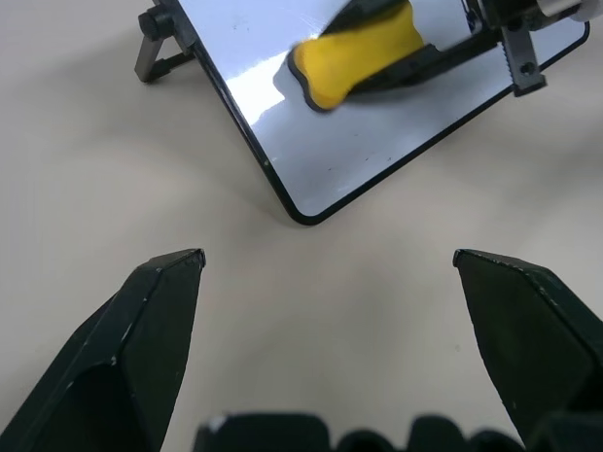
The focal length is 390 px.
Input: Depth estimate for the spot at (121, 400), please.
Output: 60 millimetres
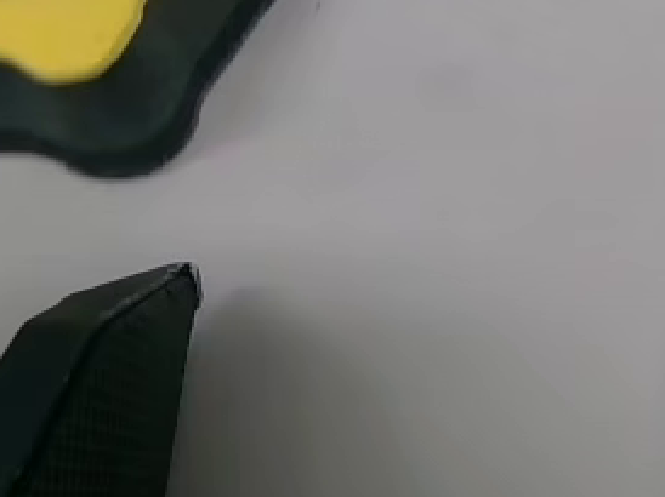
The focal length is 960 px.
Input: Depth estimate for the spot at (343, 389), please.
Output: 104 millimetres
